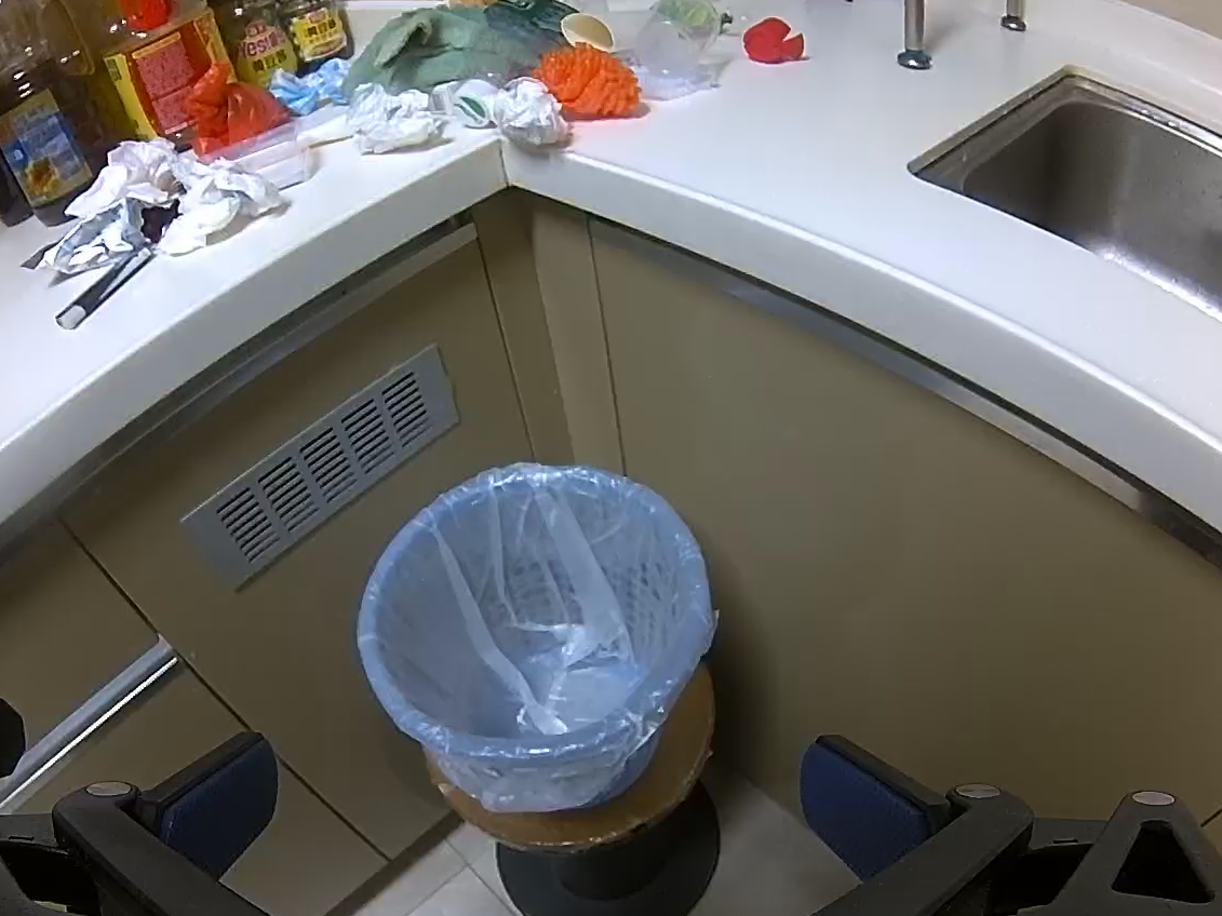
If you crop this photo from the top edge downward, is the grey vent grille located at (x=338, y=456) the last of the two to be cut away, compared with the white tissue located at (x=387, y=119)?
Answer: yes
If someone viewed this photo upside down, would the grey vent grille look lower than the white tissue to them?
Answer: no
